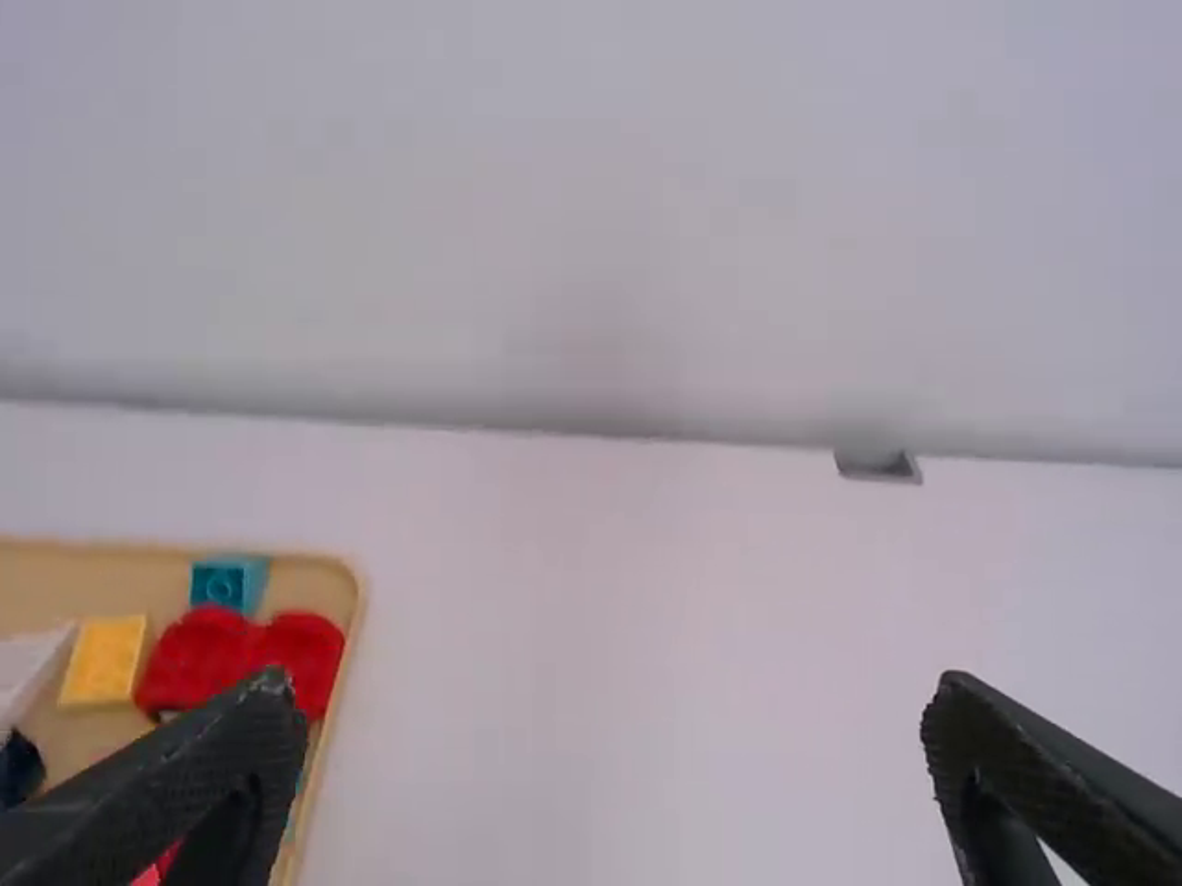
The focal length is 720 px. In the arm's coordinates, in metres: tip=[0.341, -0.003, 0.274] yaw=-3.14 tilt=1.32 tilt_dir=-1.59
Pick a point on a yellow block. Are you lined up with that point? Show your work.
Yellow block: at (104, 661)
Where the gripper would land if lowered straight down: below the image
Error right in the image ≈ -0.247 m
Error up in the image ≈ 0.164 m
Image right, in the arm's axes = (cos(yaw), sin(yaw)) = (cos(-3.14), sin(-3.14)) = (-1.000, -0.002)
Image up, in the arm's axes = (-sin(yaw), cos(yaw)) = (0.002, -1.000)
Move = error right * image right + error up * image up = -0.247 * (-1.000, -0.002) + 0.164 * (0.002, -1.000) = (0.247, -0.164) m
Target = tip + move = (0.341, -0.003) + (0.247, -0.164) = (0.588, -0.167) m
Length of the move = sqrt(0.247^2 + (-0.164)^2) = 0.296 m
Lined up (within 0.02 m)? 0.296 >= 0.02, so no
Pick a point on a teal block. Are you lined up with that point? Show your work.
Teal block: at (226, 584)
Where the gripper would land if lowered straight down: below the image
Error right in the image ≈ -0.201 m
Error up in the image ≈ 0.213 m
Image right, in the arm's axes = (cos(yaw), sin(yaw)) = (cos(-3.14), sin(-3.14)) = (-1.000, -0.002)
Image up, in the arm's axes = (-sin(yaw), cos(yaw)) = (0.002, -1.000)
Move = error right * image right + error up * image up = -0.201 * (-1.000, -0.002) + 0.213 * (0.002, -1.000) = (0.201, -0.213) m
Target = tip + move = (0.341, -0.003) + (0.201, -0.213) = (0.542, -0.216) m
Length of the move = sqrt(0.201^2 + (-0.213)^2) = 0.293 m
Lined up (within 0.02 m)? 0.293 >= 0.02, so no
